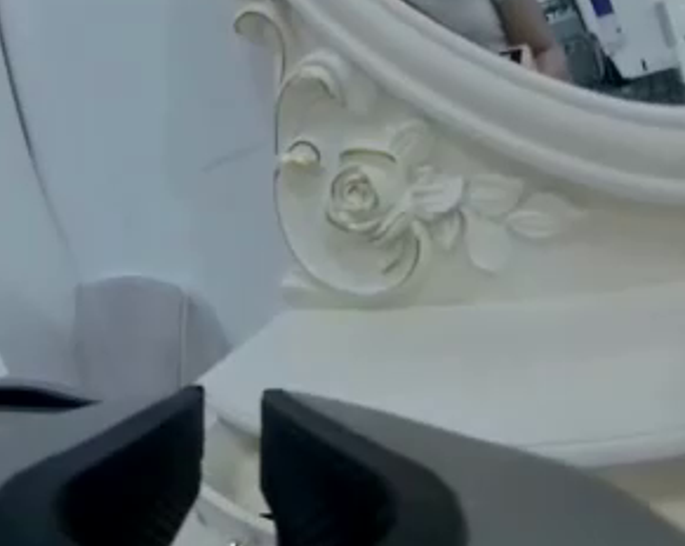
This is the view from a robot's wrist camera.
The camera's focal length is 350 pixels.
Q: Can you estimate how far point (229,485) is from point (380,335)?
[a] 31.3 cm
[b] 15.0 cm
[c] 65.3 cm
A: b
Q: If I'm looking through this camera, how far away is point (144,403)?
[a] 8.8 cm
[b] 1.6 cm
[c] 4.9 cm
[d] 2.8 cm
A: a
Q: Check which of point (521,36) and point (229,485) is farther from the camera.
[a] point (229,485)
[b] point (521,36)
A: a
